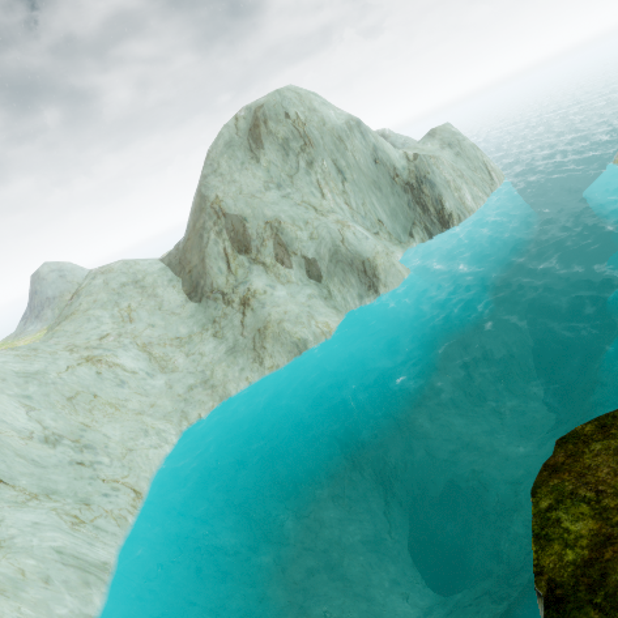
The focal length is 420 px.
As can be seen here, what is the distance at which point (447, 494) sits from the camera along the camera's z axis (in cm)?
1785

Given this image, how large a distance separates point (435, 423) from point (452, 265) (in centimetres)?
1244

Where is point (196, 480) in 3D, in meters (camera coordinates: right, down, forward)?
(-4.61, 7.05, 17.99)

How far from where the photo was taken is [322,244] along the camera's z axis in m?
24.4

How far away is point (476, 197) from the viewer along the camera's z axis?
3092 centimetres

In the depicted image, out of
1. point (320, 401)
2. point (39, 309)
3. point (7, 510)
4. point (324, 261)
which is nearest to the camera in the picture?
point (7, 510)

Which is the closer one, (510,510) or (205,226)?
(510,510)

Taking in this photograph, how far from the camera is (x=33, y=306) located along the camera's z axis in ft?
156

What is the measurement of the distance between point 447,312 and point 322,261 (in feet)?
27.0

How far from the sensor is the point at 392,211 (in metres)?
29.3

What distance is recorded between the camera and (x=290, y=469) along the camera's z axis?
18913 millimetres

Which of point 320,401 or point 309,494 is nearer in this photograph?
point 309,494

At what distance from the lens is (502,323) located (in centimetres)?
2546

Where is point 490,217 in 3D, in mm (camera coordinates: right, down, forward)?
(13889, -7020, 30855)

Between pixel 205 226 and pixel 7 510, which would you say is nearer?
pixel 7 510

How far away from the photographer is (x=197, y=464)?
18601mm

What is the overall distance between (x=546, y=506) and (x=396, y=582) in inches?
608

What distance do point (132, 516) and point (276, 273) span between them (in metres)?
13.6

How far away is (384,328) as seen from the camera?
2247 centimetres

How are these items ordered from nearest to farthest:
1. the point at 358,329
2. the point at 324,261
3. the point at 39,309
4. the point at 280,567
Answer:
the point at 280,567 → the point at 358,329 → the point at 324,261 → the point at 39,309

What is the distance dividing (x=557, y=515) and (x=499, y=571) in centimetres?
1324

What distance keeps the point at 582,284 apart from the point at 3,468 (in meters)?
34.0

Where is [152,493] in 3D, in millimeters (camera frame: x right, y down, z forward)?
(-5865, 6903, 16486)
